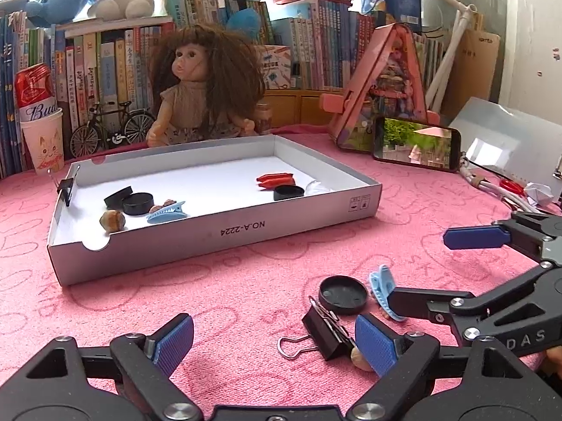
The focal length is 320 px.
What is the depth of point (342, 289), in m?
0.216
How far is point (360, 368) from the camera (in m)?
0.157
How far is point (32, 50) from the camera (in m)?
0.357
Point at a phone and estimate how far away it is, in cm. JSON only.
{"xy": [416, 141], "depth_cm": 49.4}
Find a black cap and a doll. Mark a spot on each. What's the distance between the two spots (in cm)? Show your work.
Black cap: pixel (342, 294), depth ≈ 21.2 cm
Doll: pixel (201, 95), depth ≈ 47.7 cm
Gap in the image plane ≈ 32.1 cm
Depth gap = 47.7 − 21.2 = 26.5 cm
Distance = √(gap in the image plane² + depth gap²) = √(32.1² + 26.5²) = 41.6 cm
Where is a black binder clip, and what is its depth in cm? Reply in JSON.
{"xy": [326, 333], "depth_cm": 16.8}
